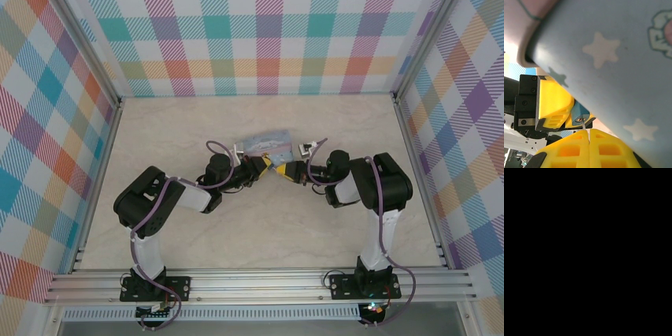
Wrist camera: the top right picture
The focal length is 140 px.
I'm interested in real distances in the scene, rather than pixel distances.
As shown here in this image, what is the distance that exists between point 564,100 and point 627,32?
0.079 m

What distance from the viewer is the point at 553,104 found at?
112 millimetres

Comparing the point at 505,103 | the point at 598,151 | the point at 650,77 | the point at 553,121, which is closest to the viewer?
the point at 650,77

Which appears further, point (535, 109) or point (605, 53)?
point (535, 109)

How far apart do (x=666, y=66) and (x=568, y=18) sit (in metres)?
0.036

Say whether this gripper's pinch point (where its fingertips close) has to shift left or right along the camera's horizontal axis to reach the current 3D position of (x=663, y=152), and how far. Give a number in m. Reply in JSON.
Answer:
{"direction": "right", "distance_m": 0.026}

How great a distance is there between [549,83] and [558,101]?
18mm

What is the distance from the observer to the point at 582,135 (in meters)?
0.080

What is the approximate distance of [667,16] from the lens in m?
0.042

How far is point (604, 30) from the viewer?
45 mm

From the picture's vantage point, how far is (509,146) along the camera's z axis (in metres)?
0.427

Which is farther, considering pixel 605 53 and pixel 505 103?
pixel 505 103

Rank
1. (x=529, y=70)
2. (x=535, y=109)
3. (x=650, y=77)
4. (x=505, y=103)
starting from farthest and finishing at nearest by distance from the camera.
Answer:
(x=529, y=70) > (x=505, y=103) > (x=535, y=109) > (x=650, y=77)

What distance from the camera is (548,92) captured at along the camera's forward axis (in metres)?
0.115

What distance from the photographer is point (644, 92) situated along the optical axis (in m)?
0.045

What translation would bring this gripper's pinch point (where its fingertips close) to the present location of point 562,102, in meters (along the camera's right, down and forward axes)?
(-0.021, -0.020, 0.017)

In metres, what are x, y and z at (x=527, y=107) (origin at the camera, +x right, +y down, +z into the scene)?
(-0.073, 0.029, 0.165)

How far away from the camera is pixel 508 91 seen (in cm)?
22.5

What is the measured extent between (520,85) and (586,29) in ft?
0.468

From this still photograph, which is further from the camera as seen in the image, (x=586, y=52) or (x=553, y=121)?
(x=553, y=121)

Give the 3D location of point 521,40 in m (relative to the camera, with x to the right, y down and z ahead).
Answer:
(-0.026, -0.017, 0.053)

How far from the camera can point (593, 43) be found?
0.151ft

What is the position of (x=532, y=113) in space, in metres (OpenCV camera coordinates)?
(-0.069, 0.037, 0.170)

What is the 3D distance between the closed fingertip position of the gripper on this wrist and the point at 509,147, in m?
0.448

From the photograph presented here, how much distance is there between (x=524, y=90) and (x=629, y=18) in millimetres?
153

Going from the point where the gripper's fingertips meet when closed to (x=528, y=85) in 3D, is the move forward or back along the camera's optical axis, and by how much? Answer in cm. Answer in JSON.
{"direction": "forward", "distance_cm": 7.3}
